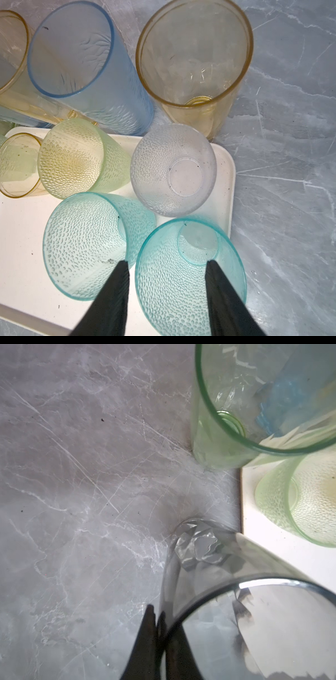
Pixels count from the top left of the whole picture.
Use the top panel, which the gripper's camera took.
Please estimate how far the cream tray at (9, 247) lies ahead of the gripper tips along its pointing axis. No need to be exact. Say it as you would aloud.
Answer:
fifteen centimetres
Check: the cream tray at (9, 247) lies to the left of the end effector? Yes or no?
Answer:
yes
